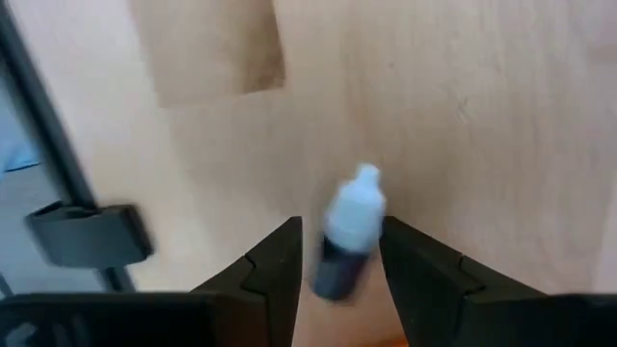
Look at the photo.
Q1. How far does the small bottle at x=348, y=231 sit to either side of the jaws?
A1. 0.1 inches right

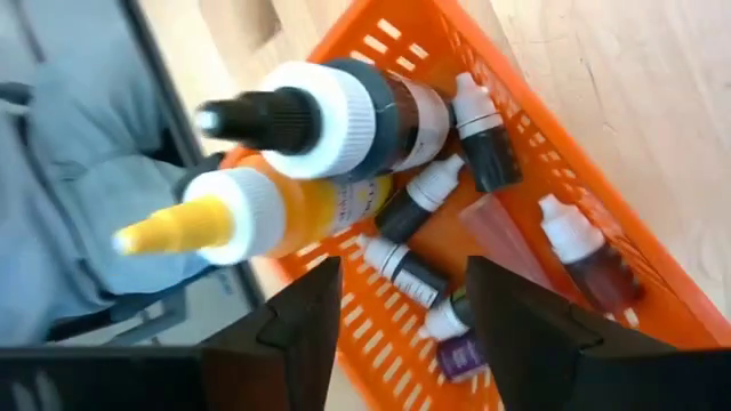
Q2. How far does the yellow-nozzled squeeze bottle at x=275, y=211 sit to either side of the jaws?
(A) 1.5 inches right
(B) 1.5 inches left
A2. (B)

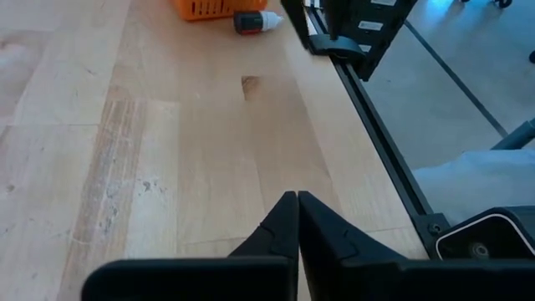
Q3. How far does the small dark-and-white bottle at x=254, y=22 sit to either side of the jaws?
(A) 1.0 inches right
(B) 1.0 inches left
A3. (B)

